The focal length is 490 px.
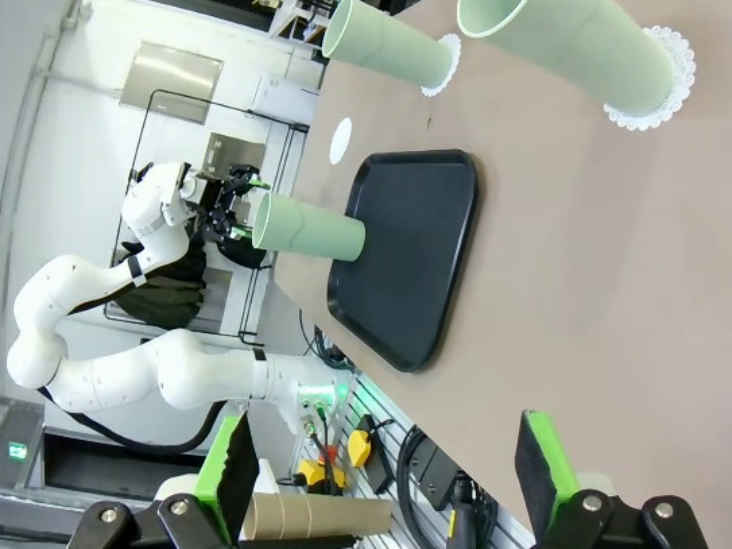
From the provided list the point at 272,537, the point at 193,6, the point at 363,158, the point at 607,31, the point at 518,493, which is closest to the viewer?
the point at 607,31

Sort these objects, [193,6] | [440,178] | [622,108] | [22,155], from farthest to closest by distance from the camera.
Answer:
[193,6] → [22,155] → [440,178] → [622,108]

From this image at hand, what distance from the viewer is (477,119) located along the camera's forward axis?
1.770 feet

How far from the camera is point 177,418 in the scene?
435.2 centimetres

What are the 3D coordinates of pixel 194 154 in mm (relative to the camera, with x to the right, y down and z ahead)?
(-1521, -1072, 4095)

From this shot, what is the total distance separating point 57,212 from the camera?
373.9cm

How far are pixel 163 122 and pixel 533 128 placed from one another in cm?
416.7

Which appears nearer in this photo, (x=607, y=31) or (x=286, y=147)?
(x=607, y=31)

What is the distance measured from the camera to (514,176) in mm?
466

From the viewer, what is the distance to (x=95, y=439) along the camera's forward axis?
4.041 m

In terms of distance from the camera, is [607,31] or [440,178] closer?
[607,31]

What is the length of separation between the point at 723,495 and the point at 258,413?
4.259m

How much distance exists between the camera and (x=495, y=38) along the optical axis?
0.270 metres

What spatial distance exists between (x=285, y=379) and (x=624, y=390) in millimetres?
811

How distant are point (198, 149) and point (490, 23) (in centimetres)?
420.9

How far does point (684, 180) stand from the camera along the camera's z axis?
0.962 feet

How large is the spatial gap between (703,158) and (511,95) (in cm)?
25.0

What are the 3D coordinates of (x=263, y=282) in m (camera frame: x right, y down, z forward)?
(-0.974, 0.075, 4.593)

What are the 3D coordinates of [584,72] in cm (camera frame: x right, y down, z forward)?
(14.8, -13.9, 29.2)

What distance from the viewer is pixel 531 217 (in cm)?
43.6

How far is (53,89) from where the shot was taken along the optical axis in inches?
138.53

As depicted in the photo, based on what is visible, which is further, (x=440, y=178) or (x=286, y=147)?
(x=286, y=147)

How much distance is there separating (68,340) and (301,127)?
9.581 ft
